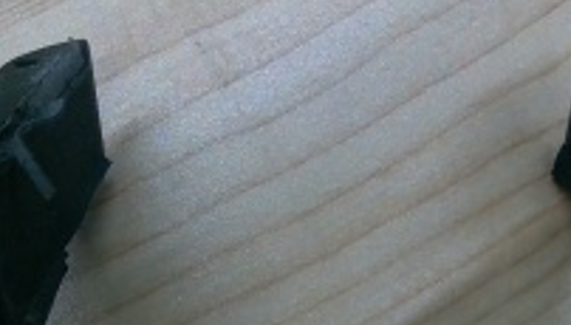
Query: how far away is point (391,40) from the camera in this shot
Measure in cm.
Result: That's 11.3 cm.
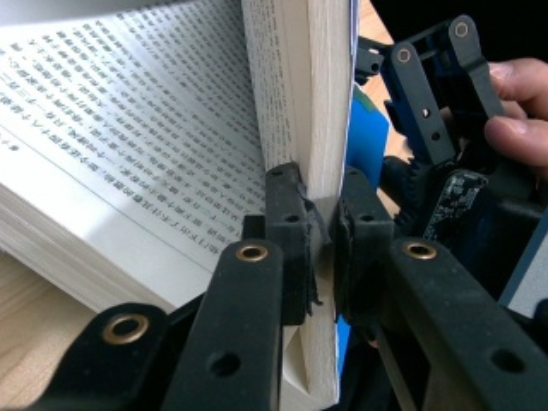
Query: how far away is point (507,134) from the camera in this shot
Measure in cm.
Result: That's 14.3 cm.
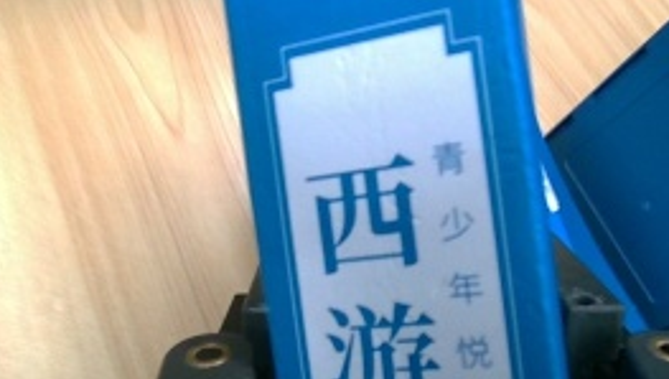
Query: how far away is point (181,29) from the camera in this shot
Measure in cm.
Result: That's 22.2 cm.
